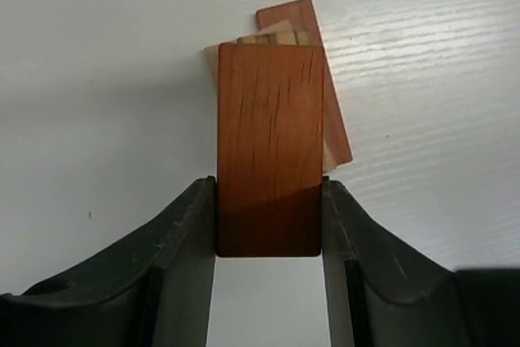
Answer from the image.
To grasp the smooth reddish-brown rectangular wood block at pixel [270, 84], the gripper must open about 2.9 cm.
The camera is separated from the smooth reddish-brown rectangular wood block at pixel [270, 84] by 13.9 cm.
